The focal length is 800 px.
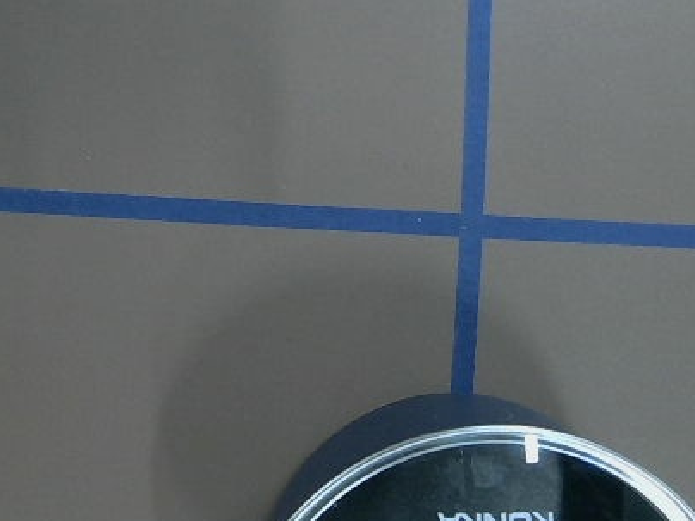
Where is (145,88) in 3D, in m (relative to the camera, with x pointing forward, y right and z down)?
(0.336, -0.084, -0.072)

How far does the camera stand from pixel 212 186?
0.34 metres

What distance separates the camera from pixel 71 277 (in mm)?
339

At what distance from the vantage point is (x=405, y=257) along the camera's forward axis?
34.3 centimetres

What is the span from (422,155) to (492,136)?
31 mm

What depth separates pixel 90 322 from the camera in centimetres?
34.0

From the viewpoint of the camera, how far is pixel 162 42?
0.34m

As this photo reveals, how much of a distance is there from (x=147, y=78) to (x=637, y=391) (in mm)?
250

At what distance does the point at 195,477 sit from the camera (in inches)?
13.56

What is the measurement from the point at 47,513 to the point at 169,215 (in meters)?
0.14

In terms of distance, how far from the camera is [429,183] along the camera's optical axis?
34.1 centimetres

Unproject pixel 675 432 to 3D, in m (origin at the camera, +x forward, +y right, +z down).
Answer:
(0.350, 0.145, 0.076)

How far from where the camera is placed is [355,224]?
1.120ft

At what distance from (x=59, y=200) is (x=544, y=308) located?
0.21 metres

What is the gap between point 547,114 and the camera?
1.120ft

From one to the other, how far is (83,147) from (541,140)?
0.19 m

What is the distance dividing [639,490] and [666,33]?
19.6 cm

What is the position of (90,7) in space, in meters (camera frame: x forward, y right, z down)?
(0.334, -0.106, -0.105)
